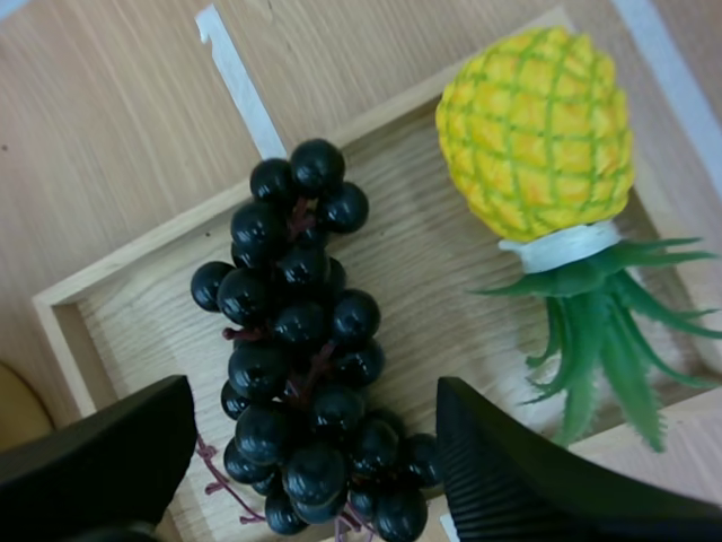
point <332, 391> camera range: 15.3 cm
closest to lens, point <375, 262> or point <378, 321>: point <378, 321>
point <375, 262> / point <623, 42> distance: 13.8 cm
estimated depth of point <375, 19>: 19.6 cm
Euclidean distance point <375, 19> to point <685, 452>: 23.0 cm
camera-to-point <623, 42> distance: 17.9 cm
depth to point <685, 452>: 18.1 cm
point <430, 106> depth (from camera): 17.6 cm
